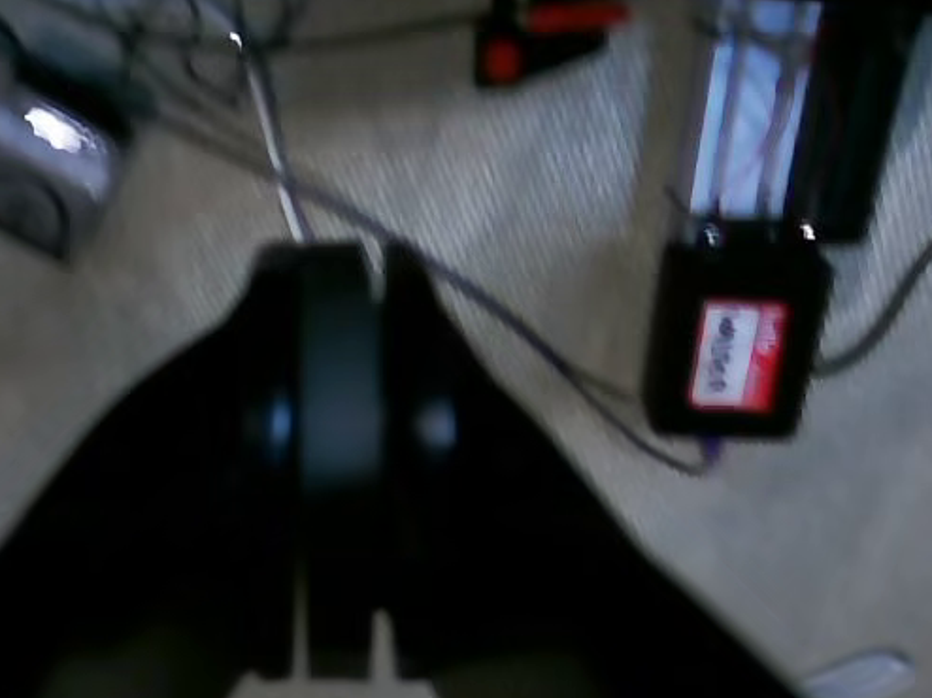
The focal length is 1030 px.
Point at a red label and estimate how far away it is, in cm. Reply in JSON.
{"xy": [738, 338], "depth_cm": 60.4}
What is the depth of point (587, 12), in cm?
57.7
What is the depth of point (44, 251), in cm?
73.2
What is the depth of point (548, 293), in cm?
74.2
